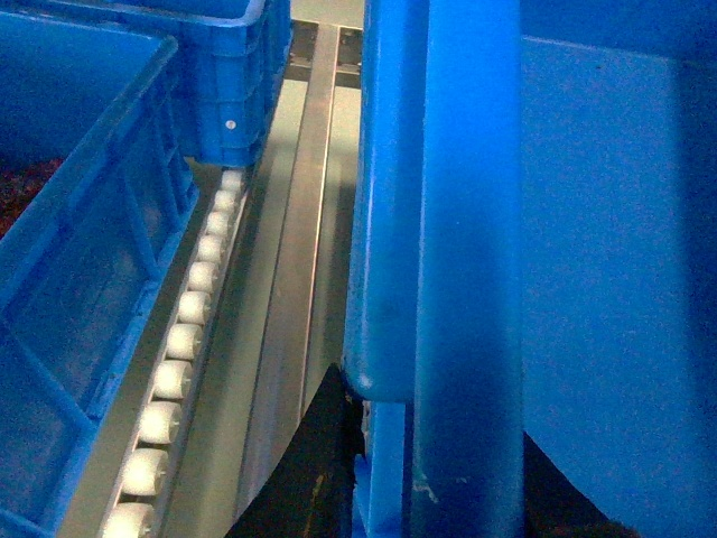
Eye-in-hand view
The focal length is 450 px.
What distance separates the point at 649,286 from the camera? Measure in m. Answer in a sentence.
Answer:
The camera is separated from the point at 649,286 by 0.240 meters.
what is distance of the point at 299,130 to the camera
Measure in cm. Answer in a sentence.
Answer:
From where the picture was taken, the point at 299,130 is about 58.1 centimeters away.
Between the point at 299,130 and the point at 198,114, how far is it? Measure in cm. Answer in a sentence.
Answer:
As the crow flies, the point at 198,114 to the point at 299,130 is 15.6 centimeters.
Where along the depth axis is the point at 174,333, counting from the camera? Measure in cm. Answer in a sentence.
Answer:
Measured from the camera, the point at 174,333 is 37.4 centimeters away.
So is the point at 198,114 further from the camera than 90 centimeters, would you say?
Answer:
Nope.
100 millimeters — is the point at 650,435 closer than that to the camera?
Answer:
Nope.
